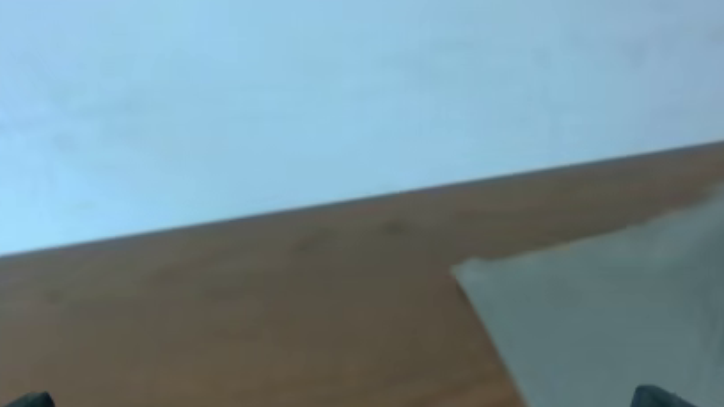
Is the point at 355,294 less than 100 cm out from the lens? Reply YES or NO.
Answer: YES.
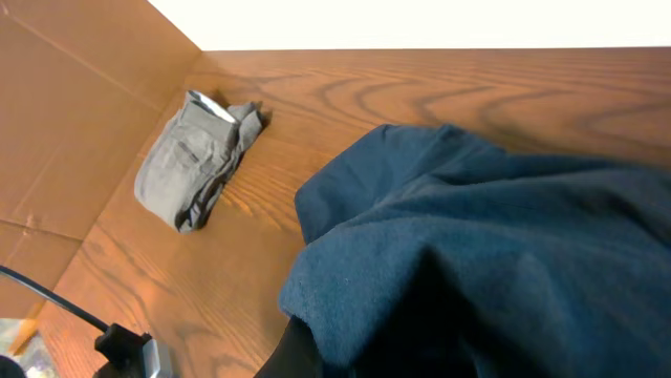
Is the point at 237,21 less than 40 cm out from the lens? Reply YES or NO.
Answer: NO.
